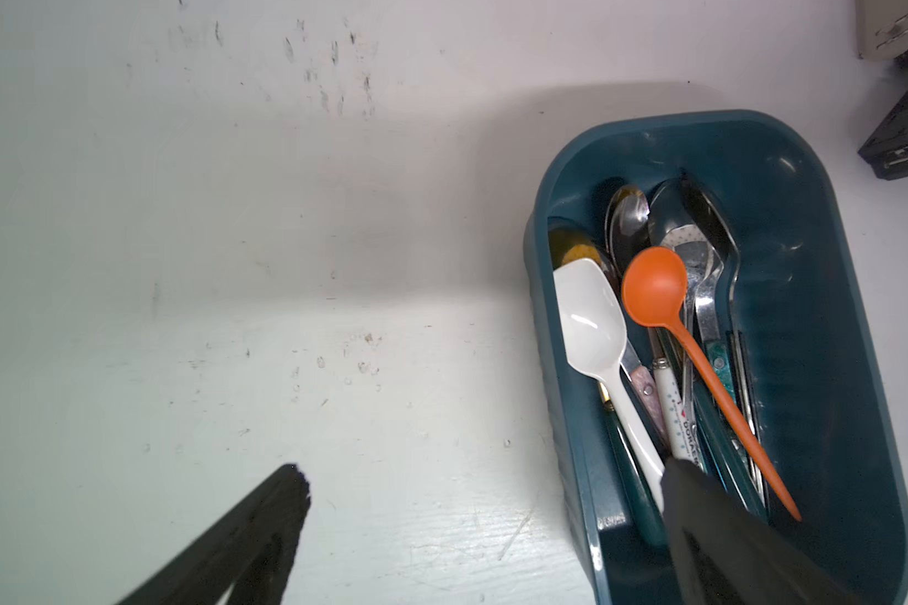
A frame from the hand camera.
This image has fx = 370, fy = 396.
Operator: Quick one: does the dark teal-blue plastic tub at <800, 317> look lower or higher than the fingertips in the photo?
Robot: Higher
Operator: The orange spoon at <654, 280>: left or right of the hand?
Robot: Right
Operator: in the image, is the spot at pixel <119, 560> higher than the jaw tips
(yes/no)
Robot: No
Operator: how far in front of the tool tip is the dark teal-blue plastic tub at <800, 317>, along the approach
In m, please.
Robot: 0.116 m
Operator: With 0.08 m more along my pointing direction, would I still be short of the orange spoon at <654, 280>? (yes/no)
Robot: Yes
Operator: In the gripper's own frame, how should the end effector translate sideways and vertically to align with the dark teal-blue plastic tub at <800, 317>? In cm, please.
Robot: Right 17.9 cm; down 3.1 cm
